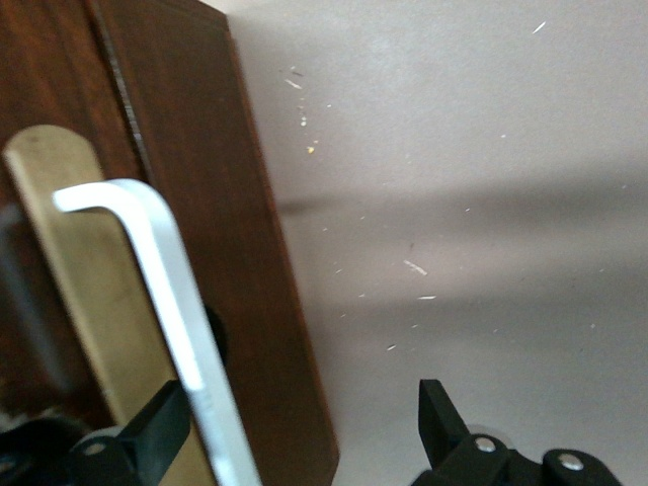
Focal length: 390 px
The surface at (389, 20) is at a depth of 0.221 m.
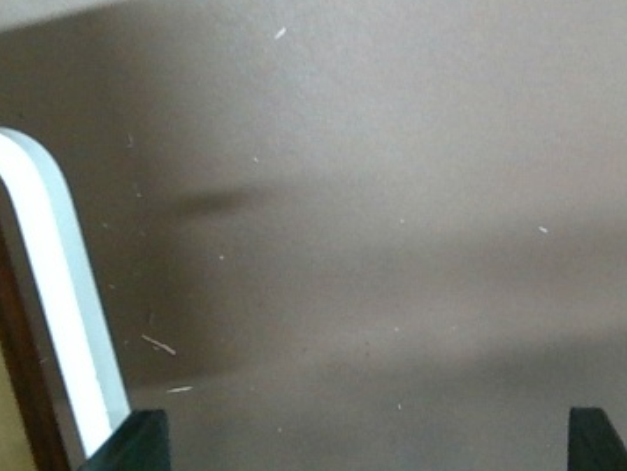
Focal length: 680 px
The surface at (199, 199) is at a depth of 0.312 m.
